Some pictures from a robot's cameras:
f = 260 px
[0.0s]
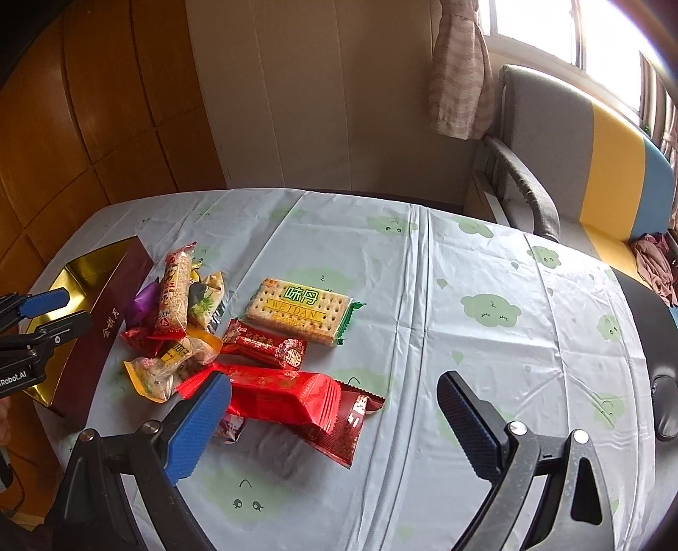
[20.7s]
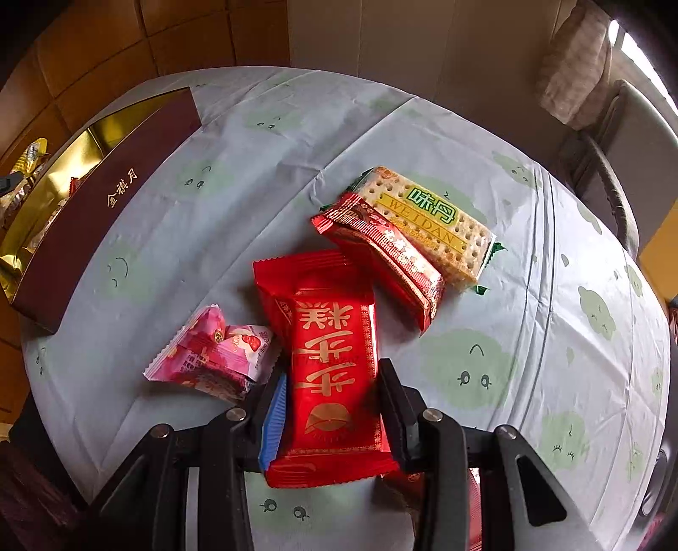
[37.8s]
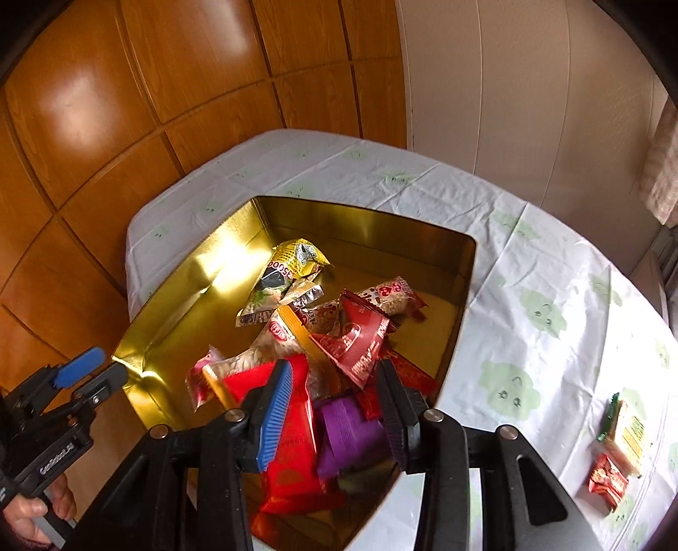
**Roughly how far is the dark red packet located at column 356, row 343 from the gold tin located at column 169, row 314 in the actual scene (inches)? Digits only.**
8.8

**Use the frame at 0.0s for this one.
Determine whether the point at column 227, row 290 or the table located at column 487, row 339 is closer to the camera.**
table located at column 487, row 339

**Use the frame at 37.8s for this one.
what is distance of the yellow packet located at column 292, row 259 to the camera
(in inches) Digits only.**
9.8

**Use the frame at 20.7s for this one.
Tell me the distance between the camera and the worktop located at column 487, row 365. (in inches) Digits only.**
5.0

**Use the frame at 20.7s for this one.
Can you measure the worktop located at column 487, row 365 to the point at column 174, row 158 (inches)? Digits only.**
12.1

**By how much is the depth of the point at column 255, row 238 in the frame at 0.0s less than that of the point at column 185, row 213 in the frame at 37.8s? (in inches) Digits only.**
3.8

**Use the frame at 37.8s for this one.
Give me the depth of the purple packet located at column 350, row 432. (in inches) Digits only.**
5.8

